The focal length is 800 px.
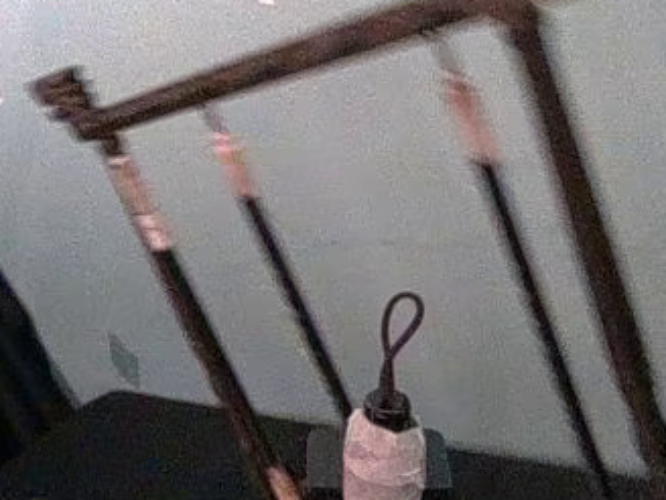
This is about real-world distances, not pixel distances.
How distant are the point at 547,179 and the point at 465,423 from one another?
234 millimetres

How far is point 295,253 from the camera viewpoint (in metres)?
0.62

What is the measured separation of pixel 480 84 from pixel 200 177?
289 millimetres

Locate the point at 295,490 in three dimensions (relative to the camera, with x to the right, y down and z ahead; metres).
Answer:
(-0.020, 0.131, 0.445)

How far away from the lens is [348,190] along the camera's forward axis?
1.786 ft

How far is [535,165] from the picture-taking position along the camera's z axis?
0.44 m

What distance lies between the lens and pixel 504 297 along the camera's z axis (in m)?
0.51

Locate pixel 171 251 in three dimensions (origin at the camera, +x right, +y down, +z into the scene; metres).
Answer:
(-0.080, 0.000, 0.398)

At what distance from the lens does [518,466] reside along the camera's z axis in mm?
569

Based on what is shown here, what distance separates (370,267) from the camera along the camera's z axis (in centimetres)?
57.4

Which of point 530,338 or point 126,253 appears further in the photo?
point 126,253

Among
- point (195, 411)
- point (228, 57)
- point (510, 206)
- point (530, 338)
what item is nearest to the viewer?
point (510, 206)

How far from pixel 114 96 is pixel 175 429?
355 millimetres

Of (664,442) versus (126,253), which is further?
(126,253)

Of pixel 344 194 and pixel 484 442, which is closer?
pixel 344 194

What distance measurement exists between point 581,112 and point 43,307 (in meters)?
0.79

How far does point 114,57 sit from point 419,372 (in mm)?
345

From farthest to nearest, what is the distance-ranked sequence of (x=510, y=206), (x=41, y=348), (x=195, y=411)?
1. (x=41, y=348)
2. (x=195, y=411)
3. (x=510, y=206)

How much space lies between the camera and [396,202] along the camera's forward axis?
0.52 metres

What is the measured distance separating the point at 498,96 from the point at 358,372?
296 millimetres

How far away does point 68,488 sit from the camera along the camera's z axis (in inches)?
31.96

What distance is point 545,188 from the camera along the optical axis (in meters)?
0.44

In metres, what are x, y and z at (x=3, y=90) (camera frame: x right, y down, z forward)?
(-0.324, -0.157, 0.777)
